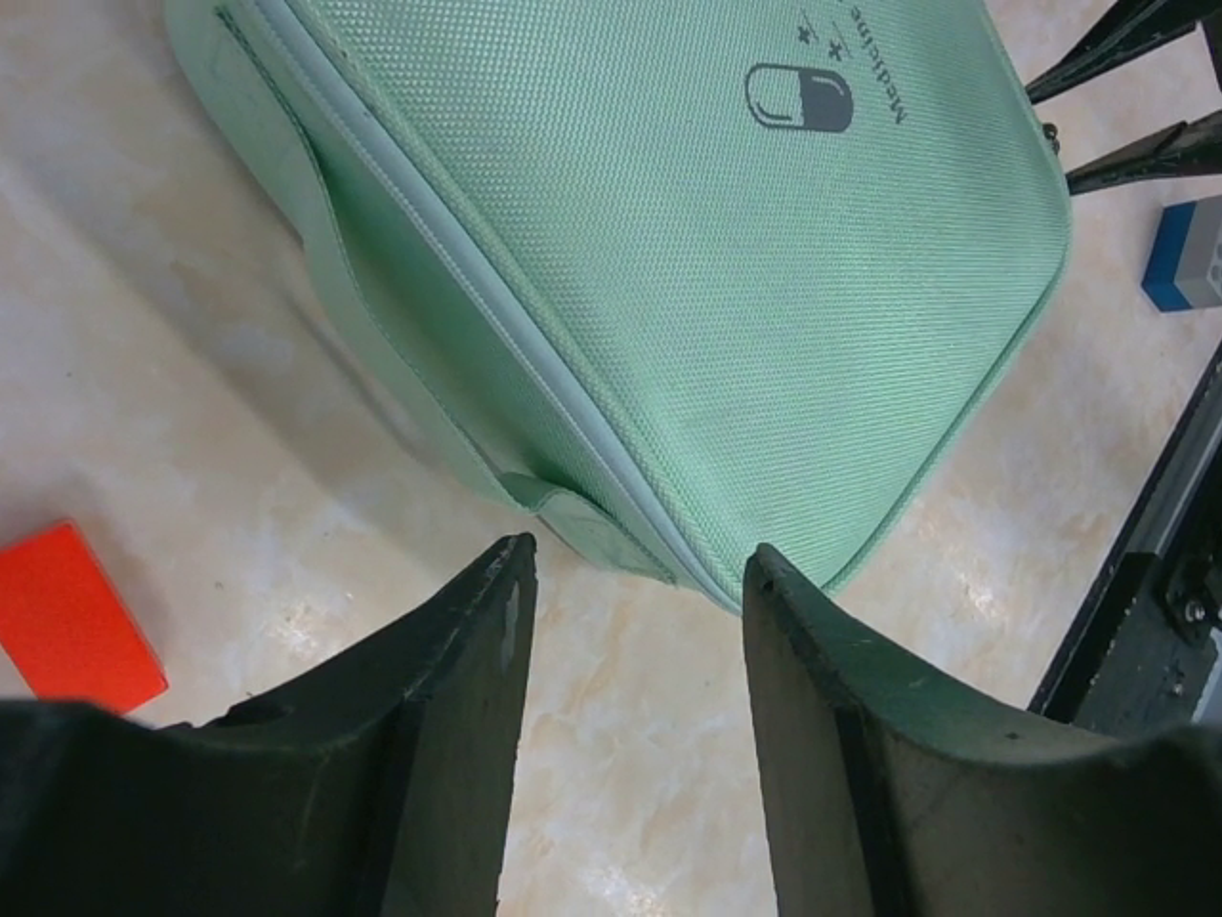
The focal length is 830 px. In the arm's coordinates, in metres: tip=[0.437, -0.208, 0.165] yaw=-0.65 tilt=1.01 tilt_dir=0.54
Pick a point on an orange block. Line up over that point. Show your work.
Orange block: at (37, 587)
Where the gripper would land: (411, 530)
Error right in the picture ≈ -0.101 m
Error up in the picture ≈ -0.010 m
Picture right, in the arm's axes = (cos(yaw), sin(yaw)) = (cos(-0.65), sin(-0.65)) = (0.796, -0.605)
Picture up, in the arm's axes = (-sin(yaw), cos(yaw)) = (0.605, 0.796)
Move = error right × picture right + error up × picture up = -0.101 × (0.796, -0.605) + (-0.010) × (0.605, 0.796) = (-0.086, 0.053) m
New position = tip + move = (0.437, -0.208) + (-0.086, 0.053) = (0.351, -0.155) m
Distance to move = √((-0.086)² + 0.053²) = 0.101 m
Lined up already (within 0.02 m)? 0.101 ≥ 0.02, so no
